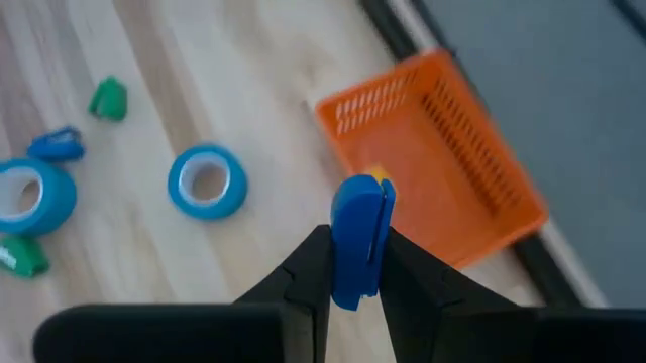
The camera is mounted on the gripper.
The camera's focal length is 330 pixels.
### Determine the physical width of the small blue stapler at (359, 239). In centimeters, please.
1.5 centimeters

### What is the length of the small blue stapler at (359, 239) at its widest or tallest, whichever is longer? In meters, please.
0.042 meters

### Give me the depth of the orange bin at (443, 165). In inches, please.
11.5 inches

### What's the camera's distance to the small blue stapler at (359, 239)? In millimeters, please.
92 millimeters

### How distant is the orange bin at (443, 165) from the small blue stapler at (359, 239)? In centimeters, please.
22.3 centimeters

